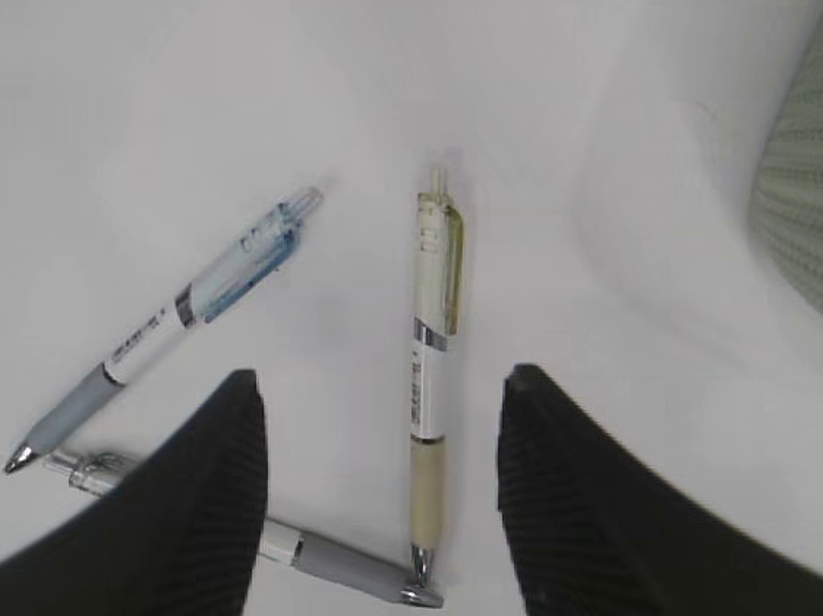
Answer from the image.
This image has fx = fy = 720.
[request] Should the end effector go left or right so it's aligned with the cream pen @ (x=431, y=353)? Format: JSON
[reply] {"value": "right"}
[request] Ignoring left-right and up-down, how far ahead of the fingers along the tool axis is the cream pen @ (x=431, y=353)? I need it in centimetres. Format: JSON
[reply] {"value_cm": 10.5}
